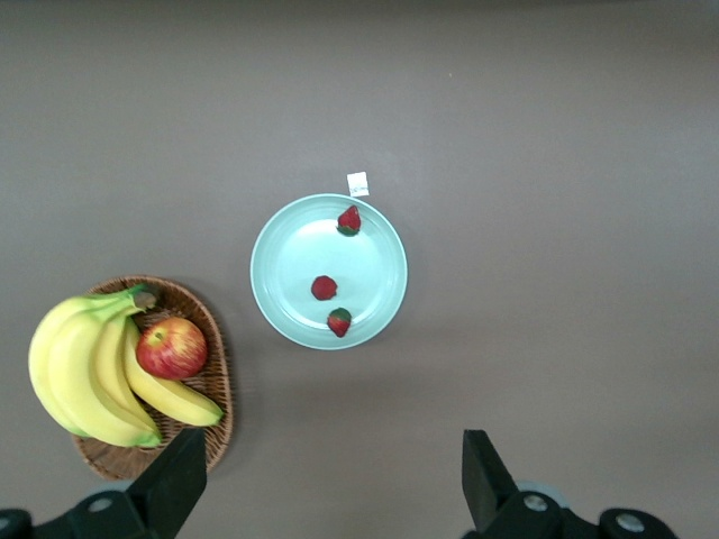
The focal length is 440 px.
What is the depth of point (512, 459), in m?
0.603
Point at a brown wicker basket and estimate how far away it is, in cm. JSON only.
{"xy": [114, 463], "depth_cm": 55.8}
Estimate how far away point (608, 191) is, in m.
0.585
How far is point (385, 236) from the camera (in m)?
0.564
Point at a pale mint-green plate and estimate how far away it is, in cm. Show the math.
Location: (300, 246)
Edge pixels: (251, 271), (407, 271)
Apparent size = 407 − 251 = 156 px
True size ≈ 19.8 cm
Distance from the camera = focal length × true size ÷ apparent size = 440 × 19.8 ÷ 156 = 55.8 cm
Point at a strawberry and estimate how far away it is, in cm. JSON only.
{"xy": [338, 320], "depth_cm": 55.0}
